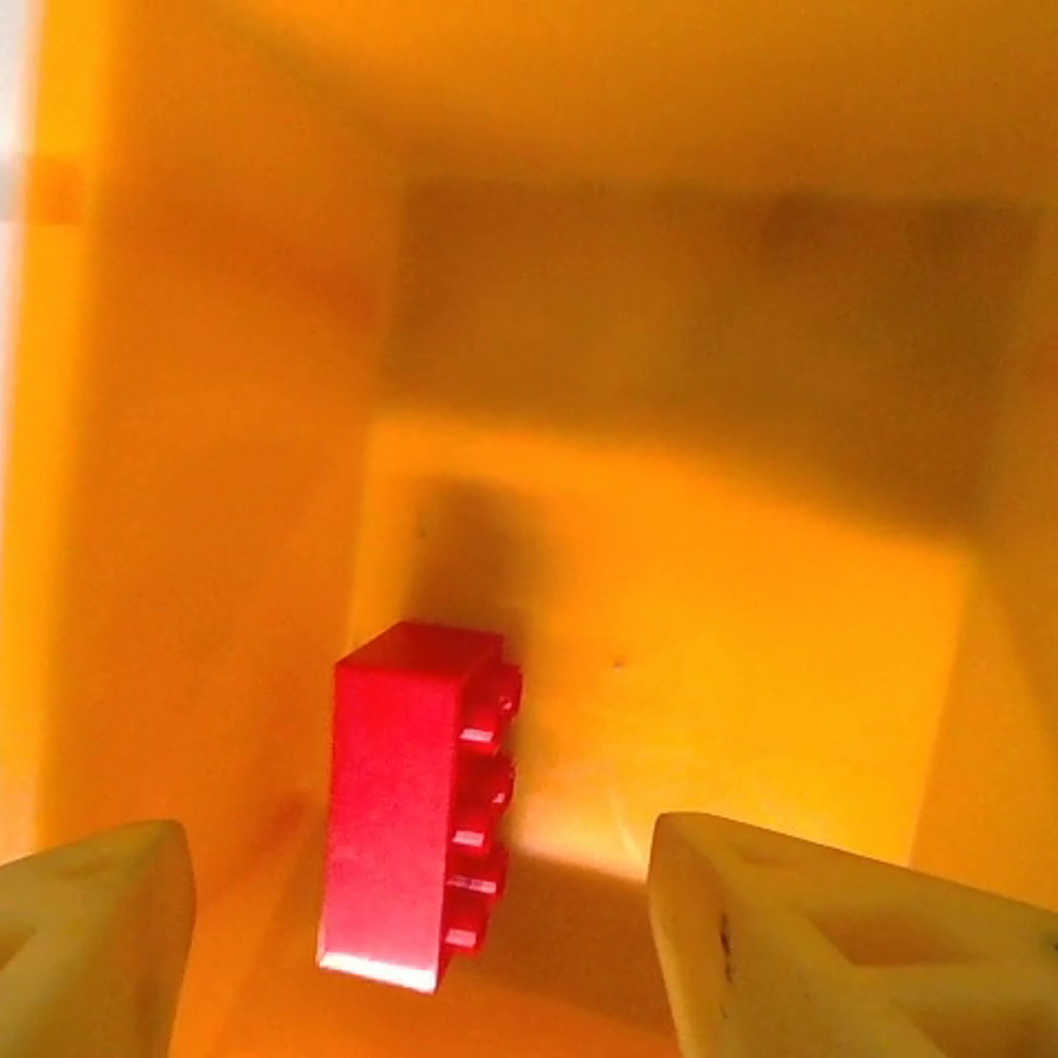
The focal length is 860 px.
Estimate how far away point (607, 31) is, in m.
0.09
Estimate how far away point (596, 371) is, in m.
0.14
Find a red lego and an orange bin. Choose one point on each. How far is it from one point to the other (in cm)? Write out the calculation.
Red lego: pixel (426, 695), depth ~ 12.3 cm
Orange bin: pixel (655, 342), depth ~ 14.0 cm
Gap in the image plane ~ 6.6 cm
Depth gap = 14.0 - 12.3 = 1.7 cm
Straight-line distance = sqrt(gap in the image plane**2 + depth gap**2) = sqrt(6.6**2 + 1.7**2) = 6.8 cm
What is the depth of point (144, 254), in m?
0.10
